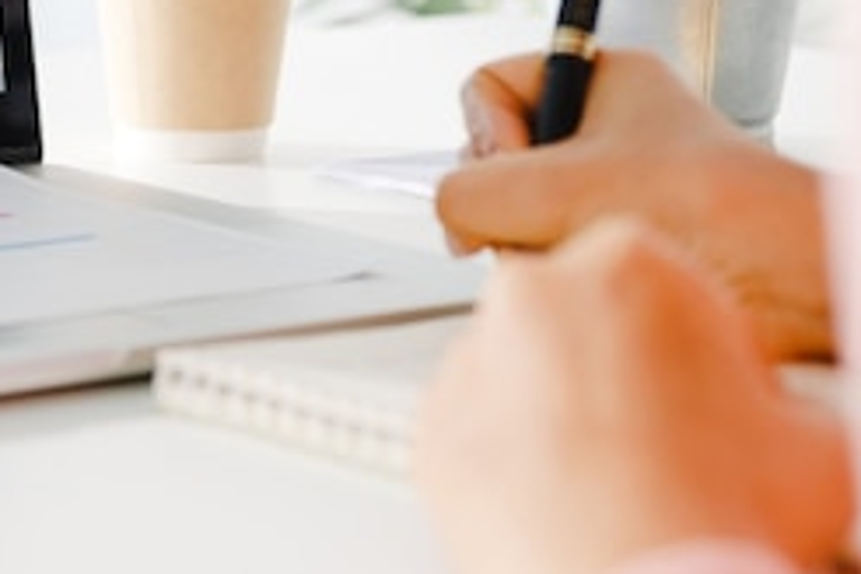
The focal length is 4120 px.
**Question:** Which one is farther, camera-wise: the spiral notebook at (351, 383) or the paper coffee cup?
(1) the spiral notebook
(2) the paper coffee cup
**Answer:** 2

**Question:** Which one is farther, camera-wise: the spot at (778, 197) or the spot at (222, 47)?
(1) the spot at (778, 197)
(2) the spot at (222, 47)
**Answer:** 2

**Question:** Which one is farther, camera-wise: the spot at (540, 180) or the spot at (180, 78)?
(1) the spot at (180, 78)
(2) the spot at (540, 180)
**Answer:** 1

**Question:** what is distance between the spiral notebook at (351, 383) and the black pen at (579, 5)
(1) 10.3 cm
(2) 20.2 cm
(3) 14.4 cm
(4) 28.4 cm
**Answer:** 2

**Question:** Need depth of the black pen at (579, 5) from the camera.
(1) 81.6 cm
(2) 57.0 cm
(3) 117.0 cm
(4) 167.7 cm
**Answer:** 3

**Question:** What's the as-the-crow-flies distance from the paper coffee cup at (194, 12) to the spot at (540, 180)?
(1) 61.3 cm
(2) 31.6 cm
(3) 16.3 cm
(4) 8.4 cm
**Answer:** 2

**Question:** What's the distance between the spot at (180, 78) and the spot at (222, 47)? [centimetres]
**Answer:** 1.8 cm.

